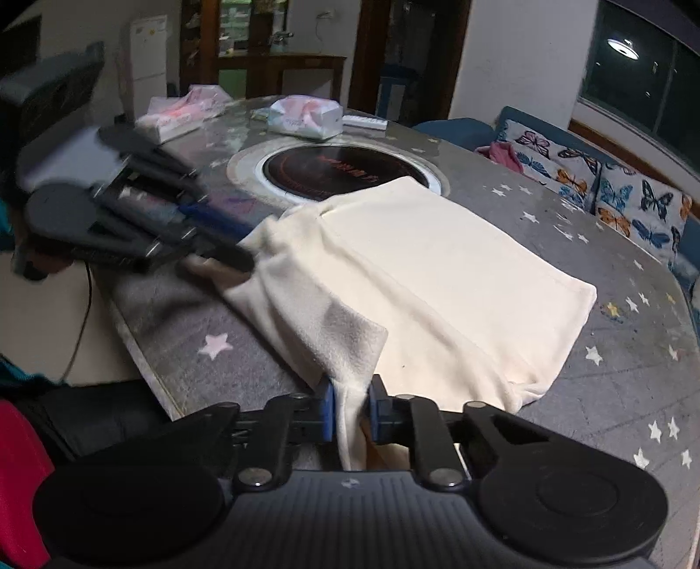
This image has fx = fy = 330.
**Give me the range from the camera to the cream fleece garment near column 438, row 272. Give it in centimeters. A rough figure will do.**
28 centimeters

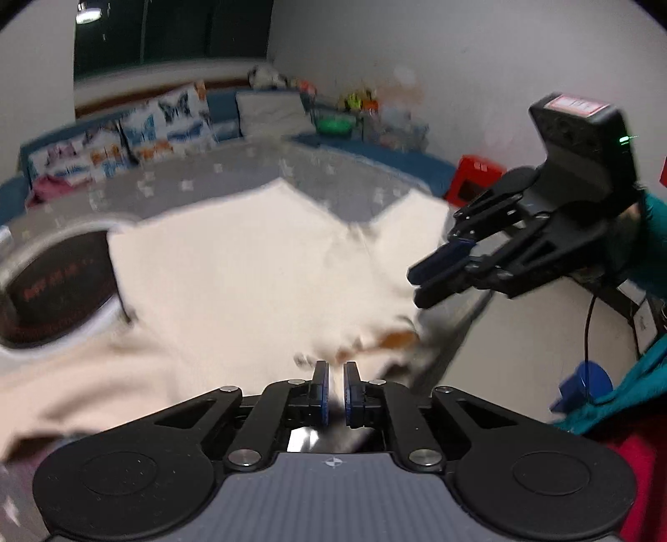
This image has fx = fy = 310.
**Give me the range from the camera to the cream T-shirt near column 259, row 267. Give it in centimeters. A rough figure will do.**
31 centimeters

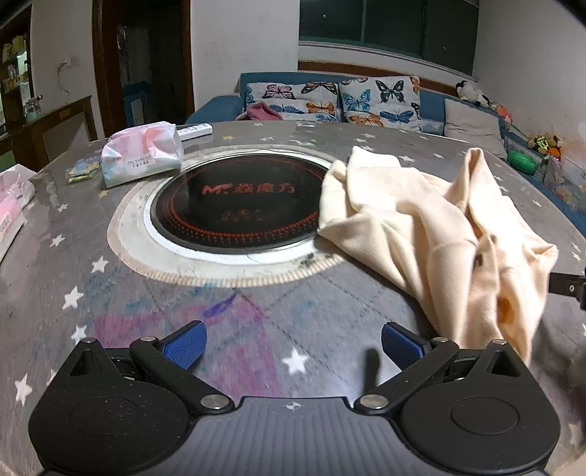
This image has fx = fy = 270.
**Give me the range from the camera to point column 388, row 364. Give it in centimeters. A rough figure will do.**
15 centimeters

